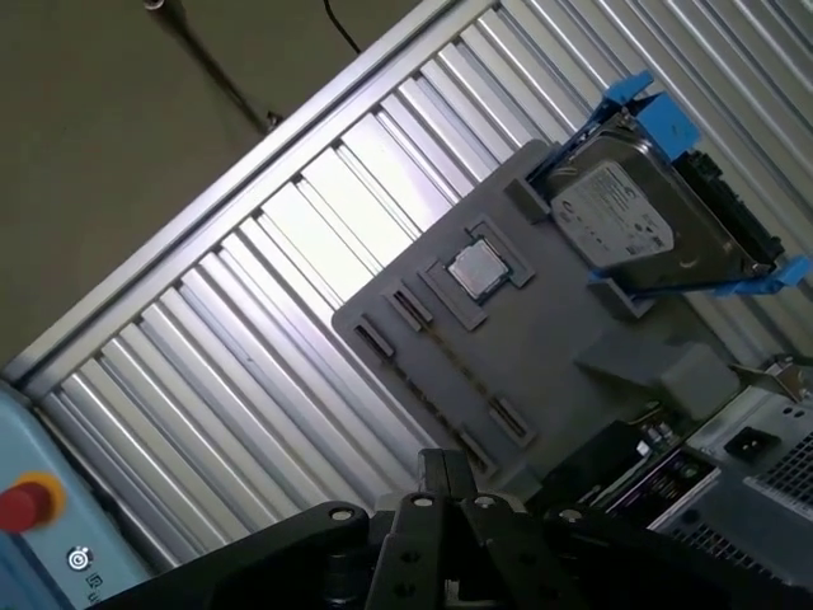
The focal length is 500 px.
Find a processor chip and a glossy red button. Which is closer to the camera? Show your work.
Processor chip: pixel (478, 267), depth ≈ 35.6 cm
Glossy red button: pixel (27, 505), depth ≈ 31.4 cm
Depths: 31.4 < 35.6
Closer: glossy red button
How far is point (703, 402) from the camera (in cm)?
23.4
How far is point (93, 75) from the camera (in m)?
0.91
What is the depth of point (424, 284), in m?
0.36
